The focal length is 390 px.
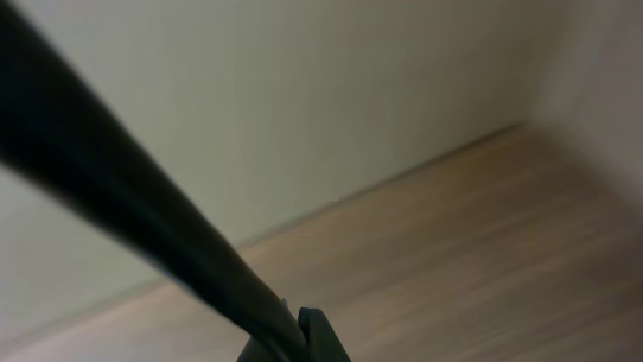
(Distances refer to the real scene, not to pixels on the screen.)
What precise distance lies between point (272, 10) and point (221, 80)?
7.3cm

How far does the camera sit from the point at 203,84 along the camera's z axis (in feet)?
1.090

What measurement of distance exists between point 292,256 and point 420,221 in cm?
17.3

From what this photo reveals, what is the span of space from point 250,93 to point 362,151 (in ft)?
0.587

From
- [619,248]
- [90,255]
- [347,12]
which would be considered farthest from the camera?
[619,248]

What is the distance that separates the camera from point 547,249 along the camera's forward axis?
46.6cm

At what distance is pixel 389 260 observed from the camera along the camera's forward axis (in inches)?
18.94

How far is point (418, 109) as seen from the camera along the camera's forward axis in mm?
476

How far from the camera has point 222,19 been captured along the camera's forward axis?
0.303 metres

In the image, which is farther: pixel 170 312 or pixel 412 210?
pixel 412 210

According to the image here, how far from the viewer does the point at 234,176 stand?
0.423 meters

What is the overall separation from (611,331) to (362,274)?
256 mm

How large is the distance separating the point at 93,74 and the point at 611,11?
487mm

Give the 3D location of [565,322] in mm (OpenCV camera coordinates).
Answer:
(254, 148, 414)

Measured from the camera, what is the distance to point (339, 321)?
44.2 centimetres

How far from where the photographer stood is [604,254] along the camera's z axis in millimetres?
455

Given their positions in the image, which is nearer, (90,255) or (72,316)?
(90,255)

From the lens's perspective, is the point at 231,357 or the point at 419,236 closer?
the point at 231,357

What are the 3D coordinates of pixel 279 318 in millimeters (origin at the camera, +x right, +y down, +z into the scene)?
(-7, 24, 65)

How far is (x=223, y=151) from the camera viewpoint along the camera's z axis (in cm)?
39.2

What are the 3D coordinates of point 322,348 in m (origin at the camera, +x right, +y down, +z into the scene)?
(0.000, 0.031, 0.071)

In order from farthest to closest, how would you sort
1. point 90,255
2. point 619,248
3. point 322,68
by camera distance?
point 619,248 → point 90,255 → point 322,68
